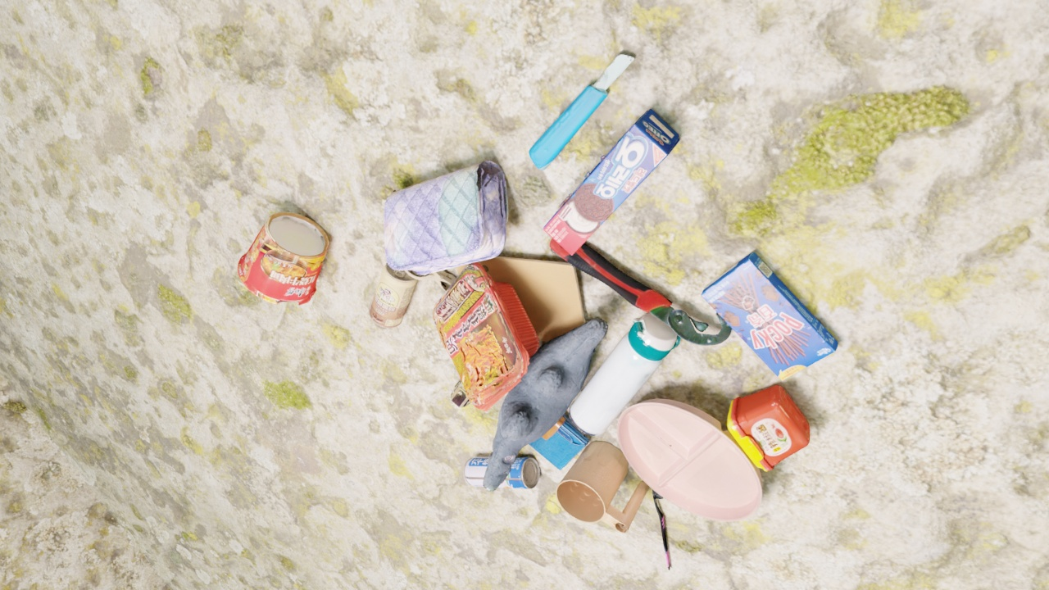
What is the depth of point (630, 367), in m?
1.044
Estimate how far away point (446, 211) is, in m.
1.044
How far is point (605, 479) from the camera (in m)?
1.138
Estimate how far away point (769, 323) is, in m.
0.934
